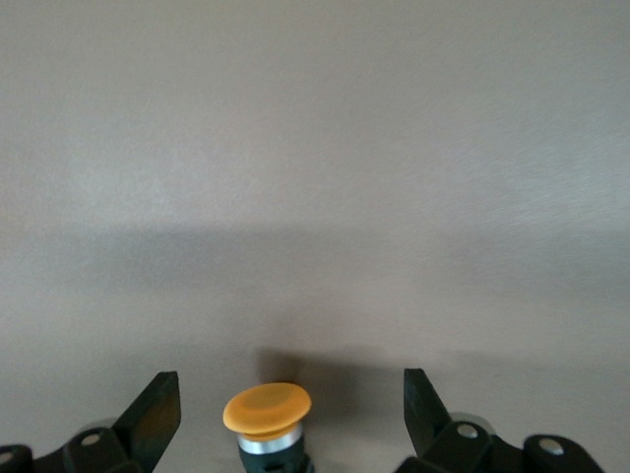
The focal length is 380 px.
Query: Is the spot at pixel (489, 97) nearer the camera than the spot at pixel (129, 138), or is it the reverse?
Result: The spot at pixel (489, 97).
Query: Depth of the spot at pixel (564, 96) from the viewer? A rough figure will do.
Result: About 6 in.
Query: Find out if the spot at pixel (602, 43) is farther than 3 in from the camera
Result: Yes.
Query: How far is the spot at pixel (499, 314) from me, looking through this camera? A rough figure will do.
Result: About 7 in.
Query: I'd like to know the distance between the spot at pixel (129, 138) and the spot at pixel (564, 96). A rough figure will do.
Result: About 8 in.
